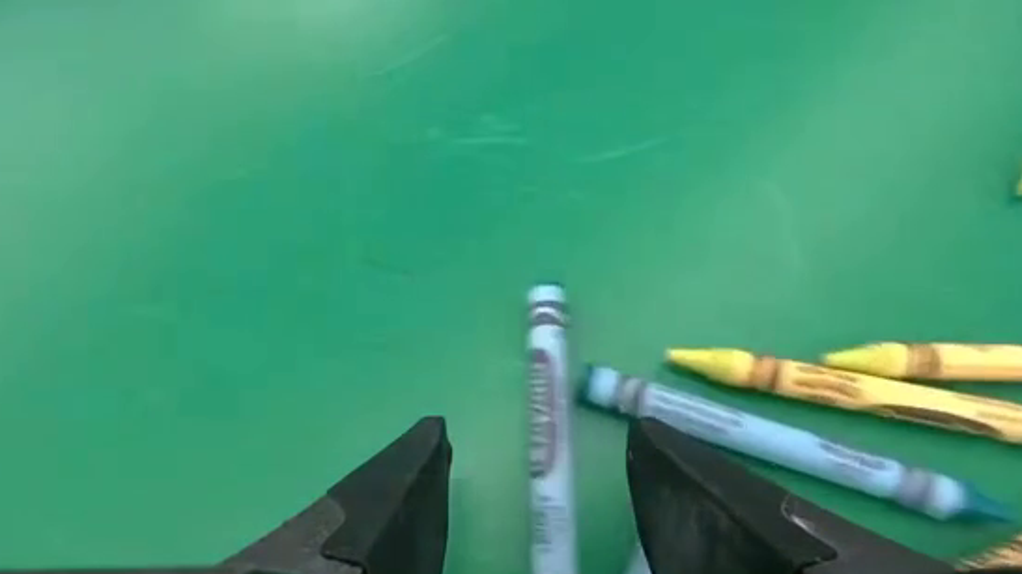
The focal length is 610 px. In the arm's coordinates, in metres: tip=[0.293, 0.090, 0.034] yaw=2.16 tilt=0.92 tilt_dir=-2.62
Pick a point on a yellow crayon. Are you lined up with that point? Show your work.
Yellow crayon: at (1019, 423)
Where the gripper would land, going straight down: (519, 495)
Offset right in the picture ≈ 0.110 m
Offset up in the picture ≈ 0.014 m
Picture right, in the arm's axes = (cos(yaw), sin(yaw)) = (cos(2.16), sin(2.16)) = (-0.556, 0.831)
Picture up, in the arm's axes = (-sin(yaw), cos(yaw)) = (-0.831, -0.556)
Move = offset right × picture right + offset up × picture up = 0.110 × (-0.556, 0.831) + 0.014 × (-0.831, -0.556) = (-0.073, 0.084) m
Target = tip + move = (0.293, 0.090) + (-0.073, 0.084) = (0.220, 0.174) m
Distance to move = √((-0.073)² + 0.084²) = 0.111 m
Lined up (within 0.02 m)? 0.111 ≥ 0.02, so no
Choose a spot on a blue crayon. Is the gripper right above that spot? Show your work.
Blue crayon: at (935, 494)
Where the gripper would land, going straight down: (519, 495)
Offset right in the picture ≈ 0.086 m
Offset up in the picture ≈ -0.002 m
Picture right, in the arm's axes = (cos(yaw), sin(yaw)) = (cos(2.16), sin(2.16)) = (-0.556, 0.831)
Picture up, in the arm's axes = (-sin(yaw), cos(yaw)) = (-0.831, -0.556)
Move = offset right × picture right + offset up × picture up = 0.086 × (-0.556, 0.831) + (-0.002) × (-0.831, -0.556) = (-0.046, 0.073) m
Target = tip + move = (0.293, 0.090) + (-0.046, 0.073) = (0.247, 0.163) m
Distance to move = √((-0.046)² + 0.073²) = 0.086 m
Lined up (within 0.02 m)? 0.086 ≥ 0.02, so no
